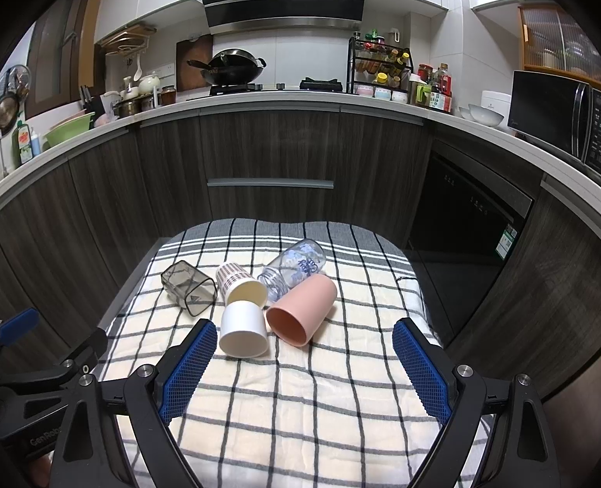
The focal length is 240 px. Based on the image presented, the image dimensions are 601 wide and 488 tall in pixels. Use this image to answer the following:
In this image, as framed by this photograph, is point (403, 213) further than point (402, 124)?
Yes

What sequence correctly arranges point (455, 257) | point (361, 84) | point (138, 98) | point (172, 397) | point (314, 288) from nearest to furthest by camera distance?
point (172, 397), point (314, 288), point (455, 257), point (361, 84), point (138, 98)

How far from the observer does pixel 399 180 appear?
970 mm

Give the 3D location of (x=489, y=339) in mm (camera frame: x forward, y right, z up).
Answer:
(435, 488, -239)

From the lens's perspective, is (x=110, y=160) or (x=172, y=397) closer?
(x=172, y=397)

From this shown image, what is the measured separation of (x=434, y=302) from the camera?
2.583 ft

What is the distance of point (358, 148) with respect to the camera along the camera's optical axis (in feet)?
2.990

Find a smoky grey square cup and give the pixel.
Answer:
(189, 286)

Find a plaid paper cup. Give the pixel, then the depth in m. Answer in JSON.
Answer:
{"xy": [239, 282], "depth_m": 0.348}

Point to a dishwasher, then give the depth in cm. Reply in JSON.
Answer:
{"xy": [467, 222], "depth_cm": 59.9}

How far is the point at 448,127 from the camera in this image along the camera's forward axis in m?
0.672

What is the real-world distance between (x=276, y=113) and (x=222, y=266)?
71.7cm

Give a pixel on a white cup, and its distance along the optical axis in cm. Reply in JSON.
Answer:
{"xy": [244, 328], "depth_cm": 28.1}

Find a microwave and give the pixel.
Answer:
[560,117]

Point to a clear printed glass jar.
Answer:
(297,268)

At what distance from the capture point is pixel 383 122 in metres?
0.832

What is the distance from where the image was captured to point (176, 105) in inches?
31.26

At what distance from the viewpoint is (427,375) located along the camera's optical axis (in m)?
0.069

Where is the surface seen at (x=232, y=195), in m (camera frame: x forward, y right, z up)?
(1.078, -0.321, 0.231)

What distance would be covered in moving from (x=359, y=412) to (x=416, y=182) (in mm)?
978

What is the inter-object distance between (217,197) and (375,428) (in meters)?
1.095

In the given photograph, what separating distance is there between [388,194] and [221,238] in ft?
2.532

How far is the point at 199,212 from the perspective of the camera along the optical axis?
1.141 meters
